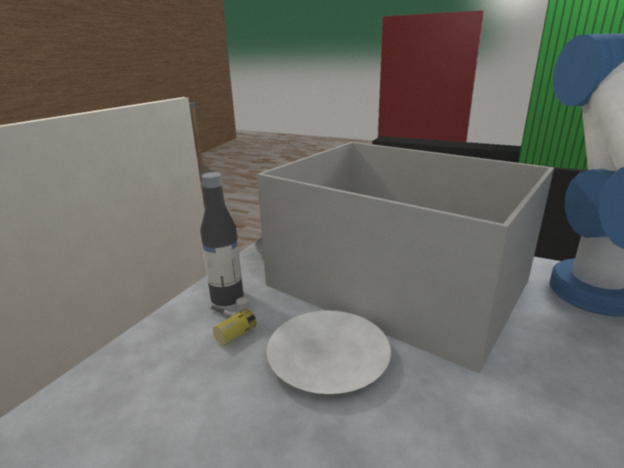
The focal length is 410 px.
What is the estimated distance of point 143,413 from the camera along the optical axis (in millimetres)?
512

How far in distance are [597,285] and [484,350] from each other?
29.2 centimetres

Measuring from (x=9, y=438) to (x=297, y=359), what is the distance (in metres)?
0.36

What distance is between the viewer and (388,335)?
2.095 feet

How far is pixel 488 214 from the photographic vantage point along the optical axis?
772 mm

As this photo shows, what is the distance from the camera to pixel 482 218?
0.78 meters

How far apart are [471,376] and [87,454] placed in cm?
48.4

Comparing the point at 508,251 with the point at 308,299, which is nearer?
the point at 508,251

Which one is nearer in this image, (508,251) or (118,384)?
(508,251)

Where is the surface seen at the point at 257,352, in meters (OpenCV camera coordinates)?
(-0.081, 0.177, 0.612)

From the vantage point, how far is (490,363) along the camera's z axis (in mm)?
579

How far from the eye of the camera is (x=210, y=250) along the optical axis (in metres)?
0.68

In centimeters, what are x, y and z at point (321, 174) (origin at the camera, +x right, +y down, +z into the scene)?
(2.0, -12.2, 83.5)

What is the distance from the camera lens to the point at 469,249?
1.665 feet

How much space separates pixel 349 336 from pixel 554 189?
79.6 centimetres

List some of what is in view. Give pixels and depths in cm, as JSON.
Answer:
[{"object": "plate", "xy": [328, 352], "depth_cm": 60.2}, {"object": "battery", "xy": [234, 327], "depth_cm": 62.3}, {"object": "bottle", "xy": [220, 245], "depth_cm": 67.5}]

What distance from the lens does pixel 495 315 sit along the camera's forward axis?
0.55 metres

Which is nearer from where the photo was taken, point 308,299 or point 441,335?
point 441,335
